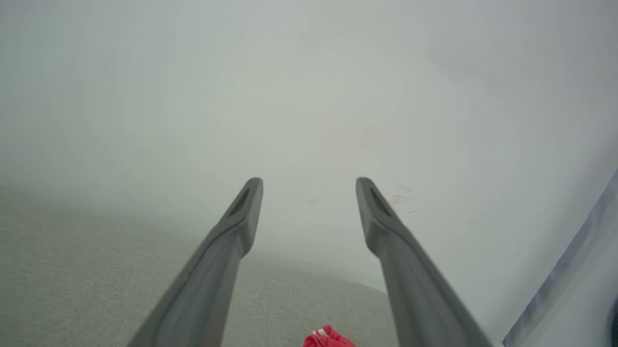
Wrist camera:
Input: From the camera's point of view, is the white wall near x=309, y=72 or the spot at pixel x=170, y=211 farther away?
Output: The spot at pixel x=170, y=211.
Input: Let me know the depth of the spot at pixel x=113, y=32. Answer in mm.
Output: 516 millimeters.
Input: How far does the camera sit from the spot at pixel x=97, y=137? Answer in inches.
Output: 22.8 inches.
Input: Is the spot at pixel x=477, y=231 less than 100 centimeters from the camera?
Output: Yes.
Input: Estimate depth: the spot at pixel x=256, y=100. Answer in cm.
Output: 54.1 centimeters.
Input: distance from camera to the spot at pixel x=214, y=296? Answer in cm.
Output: 6.1 centimeters.
